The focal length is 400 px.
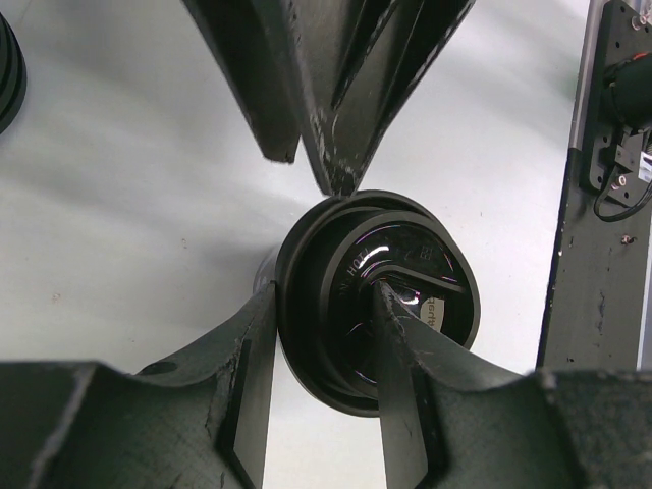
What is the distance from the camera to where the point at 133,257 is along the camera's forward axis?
209mm

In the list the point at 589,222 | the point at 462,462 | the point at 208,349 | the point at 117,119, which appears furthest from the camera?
the point at 589,222

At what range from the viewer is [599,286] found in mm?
353

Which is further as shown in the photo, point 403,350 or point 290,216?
point 290,216

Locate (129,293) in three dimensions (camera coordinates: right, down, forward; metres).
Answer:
(-0.104, 0.024, 0.207)

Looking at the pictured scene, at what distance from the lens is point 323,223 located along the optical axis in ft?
0.486

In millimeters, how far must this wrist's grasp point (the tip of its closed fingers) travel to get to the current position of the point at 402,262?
33

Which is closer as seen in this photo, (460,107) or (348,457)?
(348,457)

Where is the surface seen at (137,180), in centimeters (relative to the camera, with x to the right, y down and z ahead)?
(-10.3, -3.6, 21.1)

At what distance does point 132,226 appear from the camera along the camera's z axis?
209 millimetres

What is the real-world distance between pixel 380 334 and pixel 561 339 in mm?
278

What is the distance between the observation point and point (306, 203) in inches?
9.84

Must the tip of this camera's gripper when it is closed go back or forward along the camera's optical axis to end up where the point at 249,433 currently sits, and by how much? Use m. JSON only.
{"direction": "back", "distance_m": 0.059}

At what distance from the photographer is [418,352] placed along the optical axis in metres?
0.085

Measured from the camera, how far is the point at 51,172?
0.643 feet

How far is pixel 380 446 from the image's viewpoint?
260mm

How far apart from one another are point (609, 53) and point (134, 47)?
0.403 meters

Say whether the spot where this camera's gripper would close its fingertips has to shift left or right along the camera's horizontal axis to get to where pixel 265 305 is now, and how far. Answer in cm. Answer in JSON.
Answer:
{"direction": "left", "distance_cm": 1.8}

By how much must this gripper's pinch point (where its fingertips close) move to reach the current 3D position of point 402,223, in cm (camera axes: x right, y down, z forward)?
(3.0, -2.7, 0.2)

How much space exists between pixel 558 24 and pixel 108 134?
15.26 inches

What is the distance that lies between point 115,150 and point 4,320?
0.097 metres

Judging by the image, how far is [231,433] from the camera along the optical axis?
7.6 cm

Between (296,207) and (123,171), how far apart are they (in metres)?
0.098

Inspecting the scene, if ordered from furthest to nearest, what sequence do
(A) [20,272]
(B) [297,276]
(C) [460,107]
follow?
1. (C) [460,107]
2. (A) [20,272]
3. (B) [297,276]

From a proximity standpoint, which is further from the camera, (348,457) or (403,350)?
(348,457)

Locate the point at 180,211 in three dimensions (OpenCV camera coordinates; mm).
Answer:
(-82, -20, 220)

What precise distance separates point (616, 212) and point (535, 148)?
10.5 centimetres
